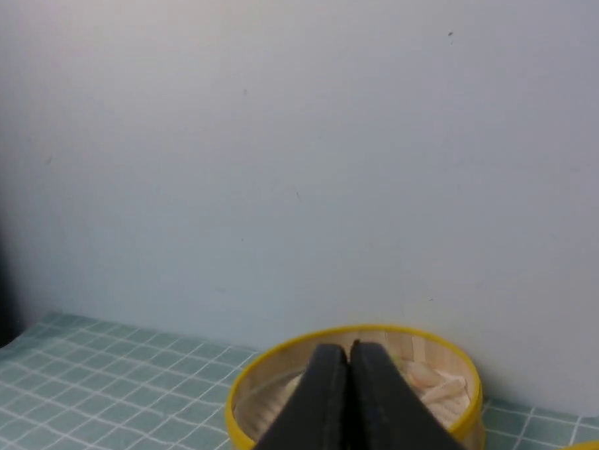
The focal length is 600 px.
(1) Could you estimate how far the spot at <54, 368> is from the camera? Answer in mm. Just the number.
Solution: 917
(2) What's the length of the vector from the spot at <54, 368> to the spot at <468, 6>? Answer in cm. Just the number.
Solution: 75.9
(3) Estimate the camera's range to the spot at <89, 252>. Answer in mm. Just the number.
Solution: 1018
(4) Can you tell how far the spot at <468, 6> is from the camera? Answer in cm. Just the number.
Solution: 56.2
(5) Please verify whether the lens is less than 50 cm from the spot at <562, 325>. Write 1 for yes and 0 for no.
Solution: 0
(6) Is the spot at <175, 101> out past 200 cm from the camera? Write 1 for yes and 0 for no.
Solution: 0
